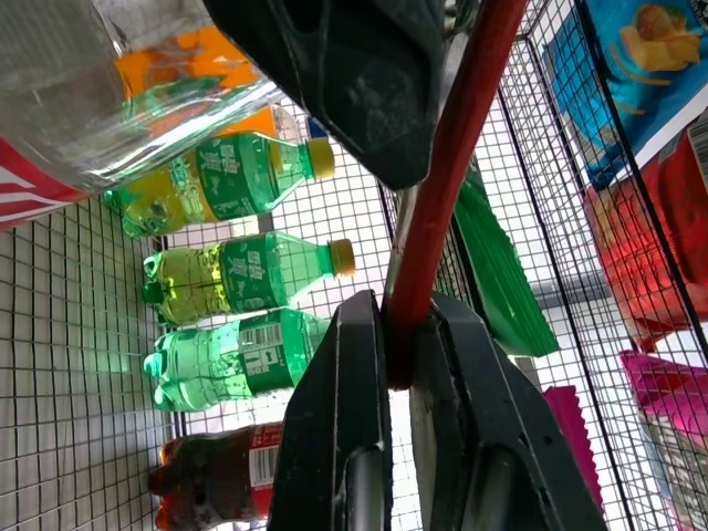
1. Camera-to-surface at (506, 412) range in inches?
The surface at (506, 412) lies at roughly 2.5 inches from the camera.
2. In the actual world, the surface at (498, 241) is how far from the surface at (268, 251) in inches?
In the real scene, the surface at (498, 241) and the surface at (268, 251) are separated by 7.7 inches, point to point.
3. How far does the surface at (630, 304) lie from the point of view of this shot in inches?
The depth of the surface at (630, 304) is 11.9 inches.
